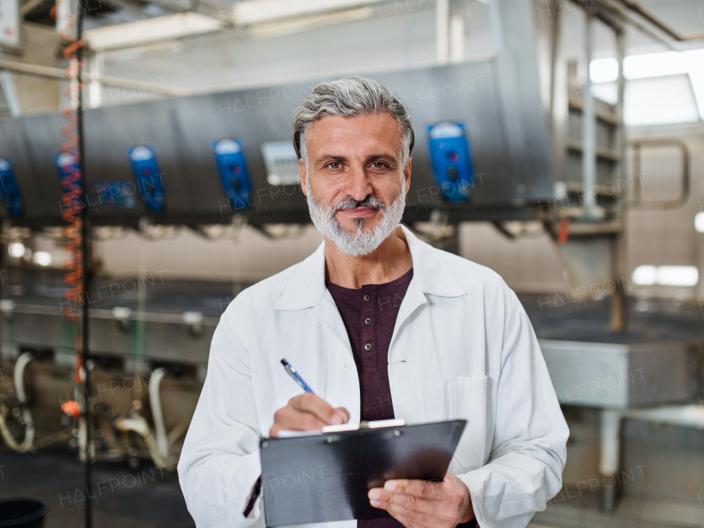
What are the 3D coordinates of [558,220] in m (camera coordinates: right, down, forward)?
(0.84, -0.18, 2.61)

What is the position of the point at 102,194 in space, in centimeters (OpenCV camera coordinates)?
(-156, -44, 413)

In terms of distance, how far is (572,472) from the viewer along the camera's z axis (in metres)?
3.30

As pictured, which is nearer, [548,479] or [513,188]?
[548,479]

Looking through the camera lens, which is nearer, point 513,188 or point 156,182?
point 513,188

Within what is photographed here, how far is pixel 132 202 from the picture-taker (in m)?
4.06

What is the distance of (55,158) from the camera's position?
432cm

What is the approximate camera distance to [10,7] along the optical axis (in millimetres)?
3488

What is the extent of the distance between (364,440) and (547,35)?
1.96 meters

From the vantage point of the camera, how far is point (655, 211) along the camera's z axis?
4086 mm

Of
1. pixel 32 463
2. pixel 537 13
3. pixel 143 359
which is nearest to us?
pixel 537 13

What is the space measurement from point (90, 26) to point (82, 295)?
576 centimetres

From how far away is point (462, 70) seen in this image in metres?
2.64

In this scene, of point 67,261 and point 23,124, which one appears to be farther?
point 67,261

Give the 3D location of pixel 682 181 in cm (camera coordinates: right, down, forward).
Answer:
(203, -51, 394)

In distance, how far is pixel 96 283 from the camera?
5479 millimetres

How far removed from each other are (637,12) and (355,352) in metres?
2.21

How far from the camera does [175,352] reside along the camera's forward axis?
328 centimetres

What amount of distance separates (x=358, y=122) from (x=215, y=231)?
15.5 ft

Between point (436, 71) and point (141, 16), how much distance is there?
535 centimetres

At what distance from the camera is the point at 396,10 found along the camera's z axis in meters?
5.50

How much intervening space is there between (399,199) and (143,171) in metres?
3.03

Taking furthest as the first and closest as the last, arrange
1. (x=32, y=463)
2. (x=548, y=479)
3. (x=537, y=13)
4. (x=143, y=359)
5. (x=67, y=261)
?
1. (x=67, y=261)
2. (x=32, y=463)
3. (x=143, y=359)
4. (x=537, y=13)
5. (x=548, y=479)
